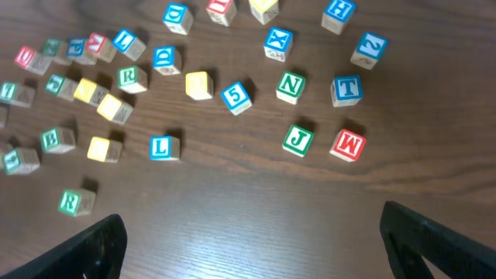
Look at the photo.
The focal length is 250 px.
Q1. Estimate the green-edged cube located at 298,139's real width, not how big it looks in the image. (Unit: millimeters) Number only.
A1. 30

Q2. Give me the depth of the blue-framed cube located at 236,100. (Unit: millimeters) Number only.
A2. 332

